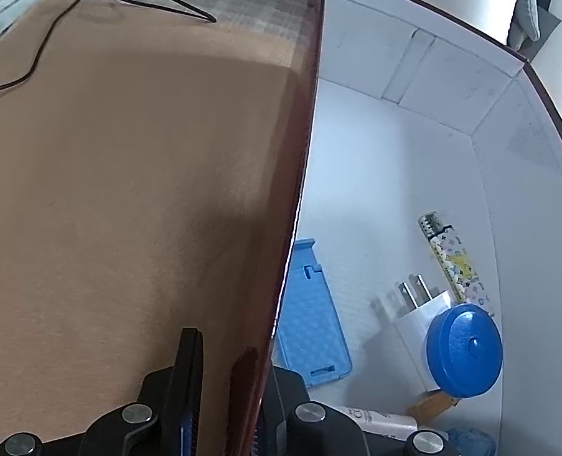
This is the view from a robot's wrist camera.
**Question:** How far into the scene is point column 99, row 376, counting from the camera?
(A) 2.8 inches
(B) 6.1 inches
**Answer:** B

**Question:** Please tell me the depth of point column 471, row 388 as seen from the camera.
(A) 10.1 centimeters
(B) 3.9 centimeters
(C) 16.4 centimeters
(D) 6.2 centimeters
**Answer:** C

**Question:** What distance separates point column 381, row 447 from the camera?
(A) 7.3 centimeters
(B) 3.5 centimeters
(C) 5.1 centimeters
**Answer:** A

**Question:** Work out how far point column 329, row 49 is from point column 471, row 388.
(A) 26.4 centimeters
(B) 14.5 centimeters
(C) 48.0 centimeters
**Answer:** A

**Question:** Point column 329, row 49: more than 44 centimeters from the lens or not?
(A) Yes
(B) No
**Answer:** B

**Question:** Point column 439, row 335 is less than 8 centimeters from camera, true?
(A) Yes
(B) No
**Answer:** B

